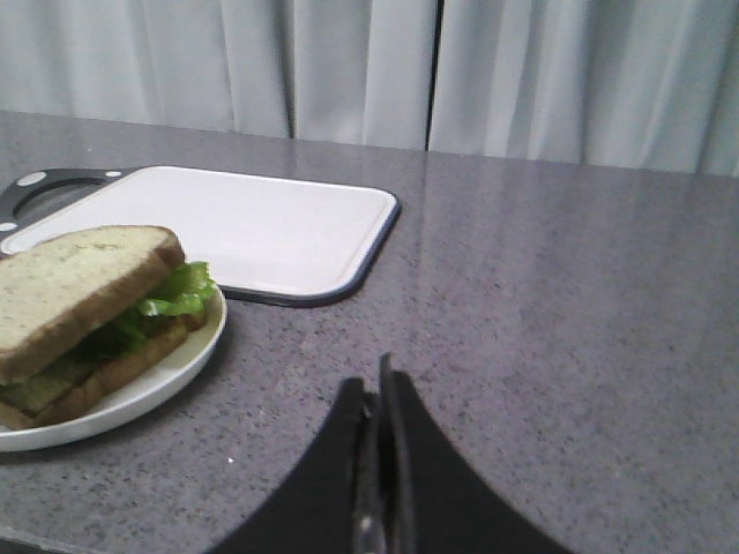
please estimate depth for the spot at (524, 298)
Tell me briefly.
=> It's about 42.9 cm away.
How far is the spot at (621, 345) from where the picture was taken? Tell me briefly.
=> Approximately 37.9 cm.
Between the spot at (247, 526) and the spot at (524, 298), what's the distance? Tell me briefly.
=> Just about 38.6 cm.
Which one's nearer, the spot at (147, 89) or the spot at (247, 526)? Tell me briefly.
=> the spot at (247, 526)
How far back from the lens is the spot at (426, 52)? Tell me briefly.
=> I'd estimate 72.0 cm.
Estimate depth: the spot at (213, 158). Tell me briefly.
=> Around 71.7 cm.
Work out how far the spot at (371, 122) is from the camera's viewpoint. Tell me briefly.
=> I'd say 77.7 cm.
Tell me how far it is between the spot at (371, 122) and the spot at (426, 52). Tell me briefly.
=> Approximately 11.6 cm.
